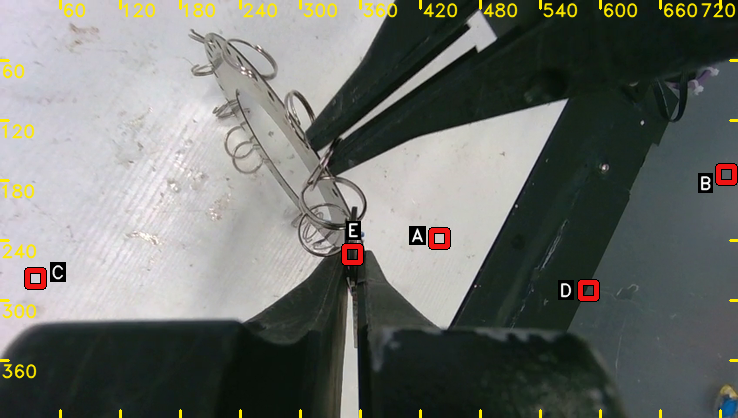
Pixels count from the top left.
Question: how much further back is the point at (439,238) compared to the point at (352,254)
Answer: The point at (439,238) is 0.205 m farther back.

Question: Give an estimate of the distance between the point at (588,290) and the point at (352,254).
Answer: It's about 0.377 m.

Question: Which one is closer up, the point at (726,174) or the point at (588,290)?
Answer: It's the point at (588,290).

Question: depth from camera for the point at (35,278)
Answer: Roughly 0.233 m.

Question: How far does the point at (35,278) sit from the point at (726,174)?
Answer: About 0.724 m, straight-line.

